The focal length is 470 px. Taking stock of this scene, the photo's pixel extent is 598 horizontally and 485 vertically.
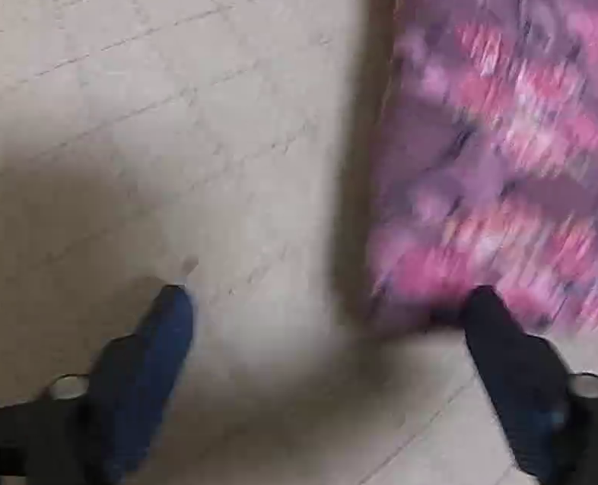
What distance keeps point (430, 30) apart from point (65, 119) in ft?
0.473

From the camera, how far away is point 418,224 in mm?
137

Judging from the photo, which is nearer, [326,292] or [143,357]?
[143,357]

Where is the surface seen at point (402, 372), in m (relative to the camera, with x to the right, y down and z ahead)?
(0.034, 0.045, 0.151)

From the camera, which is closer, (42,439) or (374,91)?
(42,439)

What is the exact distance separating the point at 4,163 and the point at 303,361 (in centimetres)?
12.8

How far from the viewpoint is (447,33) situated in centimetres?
15.9

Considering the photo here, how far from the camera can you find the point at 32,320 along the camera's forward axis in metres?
0.134

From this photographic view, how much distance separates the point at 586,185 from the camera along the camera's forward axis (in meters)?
0.151

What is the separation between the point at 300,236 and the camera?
0.160 m

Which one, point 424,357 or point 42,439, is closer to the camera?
point 42,439

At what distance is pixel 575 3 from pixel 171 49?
20.1 centimetres

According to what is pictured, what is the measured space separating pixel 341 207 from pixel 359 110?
0.145 ft

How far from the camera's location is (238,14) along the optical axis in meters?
0.188

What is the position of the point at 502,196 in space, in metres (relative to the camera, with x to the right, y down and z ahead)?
(0.067, -0.014, 0.143)

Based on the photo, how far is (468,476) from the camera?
0.143 m

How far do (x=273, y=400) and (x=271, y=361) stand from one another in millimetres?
13

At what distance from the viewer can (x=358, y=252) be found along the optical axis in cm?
16.3

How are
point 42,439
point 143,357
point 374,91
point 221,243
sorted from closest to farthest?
point 42,439, point 143,357, point 221,243, point 374,91

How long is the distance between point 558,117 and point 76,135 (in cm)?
18.7

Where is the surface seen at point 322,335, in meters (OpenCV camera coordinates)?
(0.007, 0.031, 0.151)

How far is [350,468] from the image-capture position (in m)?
0.139

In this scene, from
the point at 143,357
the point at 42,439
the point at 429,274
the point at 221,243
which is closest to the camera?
the point at 42,439
